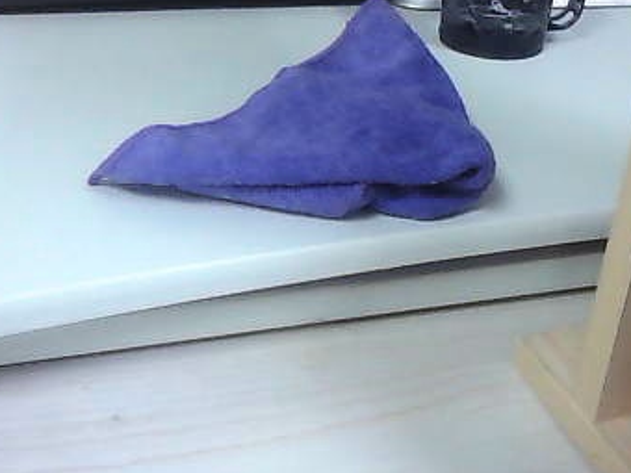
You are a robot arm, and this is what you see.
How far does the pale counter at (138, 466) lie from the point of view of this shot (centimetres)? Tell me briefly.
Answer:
31.2 cm.
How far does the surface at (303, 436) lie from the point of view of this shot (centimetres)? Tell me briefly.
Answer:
32.7 cm.
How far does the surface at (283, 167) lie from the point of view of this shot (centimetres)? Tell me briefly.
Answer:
35.1 cm.
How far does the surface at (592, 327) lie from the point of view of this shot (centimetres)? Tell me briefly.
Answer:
30.8 cm.
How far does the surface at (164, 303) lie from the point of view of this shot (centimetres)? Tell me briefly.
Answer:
33.0 cm.
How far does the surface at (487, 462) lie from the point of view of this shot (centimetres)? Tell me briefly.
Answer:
31.8 cm.
